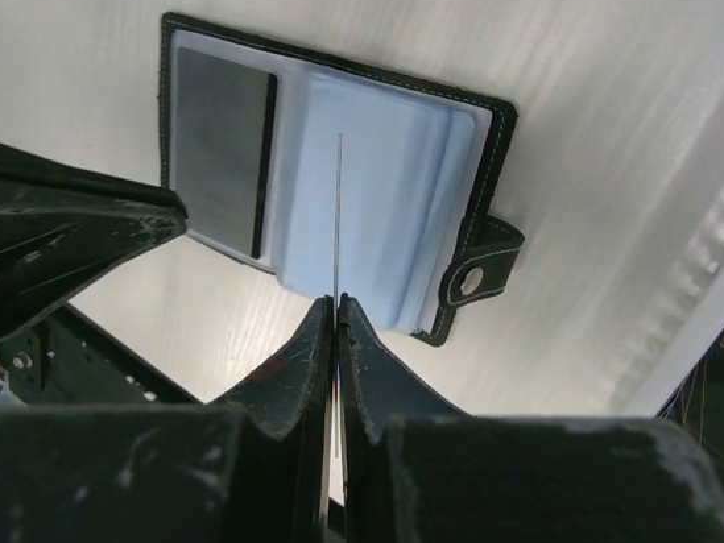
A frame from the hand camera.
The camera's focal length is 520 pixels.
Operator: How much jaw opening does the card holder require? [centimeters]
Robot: About 10.0 centimetres across.
